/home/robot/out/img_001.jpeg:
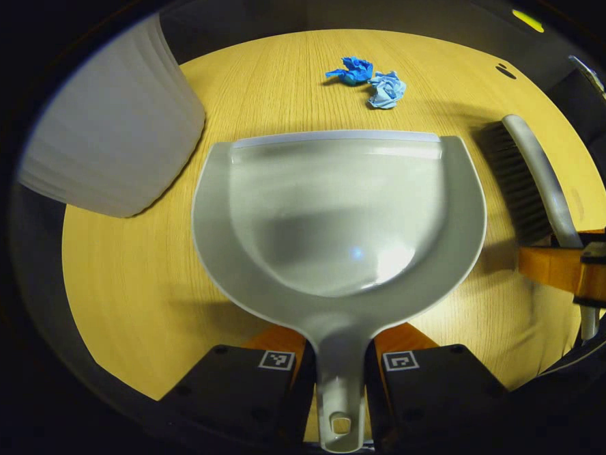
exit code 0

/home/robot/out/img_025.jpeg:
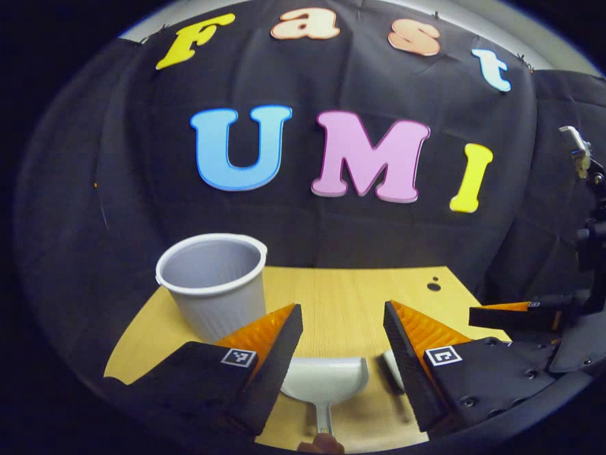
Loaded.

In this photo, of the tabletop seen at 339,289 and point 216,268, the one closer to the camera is point 216,268.
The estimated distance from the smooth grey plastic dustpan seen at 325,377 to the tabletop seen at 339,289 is 35 centimeters.
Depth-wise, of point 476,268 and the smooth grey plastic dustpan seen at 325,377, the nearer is the smooth grey plastic dustpan seen at 325,377.
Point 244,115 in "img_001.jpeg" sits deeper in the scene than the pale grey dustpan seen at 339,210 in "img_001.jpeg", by 5 centimeters.
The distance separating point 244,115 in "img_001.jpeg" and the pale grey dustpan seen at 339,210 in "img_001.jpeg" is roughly 17 centimeters.
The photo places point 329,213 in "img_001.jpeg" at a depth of 16 centimeters.
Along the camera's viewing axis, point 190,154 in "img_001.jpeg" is 19 centimeters out.
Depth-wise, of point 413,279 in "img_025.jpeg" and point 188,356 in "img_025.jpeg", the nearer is point 188,356 in "img_025.jpeg".
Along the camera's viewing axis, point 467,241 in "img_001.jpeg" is 11 centimeters out.
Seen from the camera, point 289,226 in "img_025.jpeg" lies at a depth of 75 centimeters.
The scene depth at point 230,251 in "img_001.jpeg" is 14 centimeters.
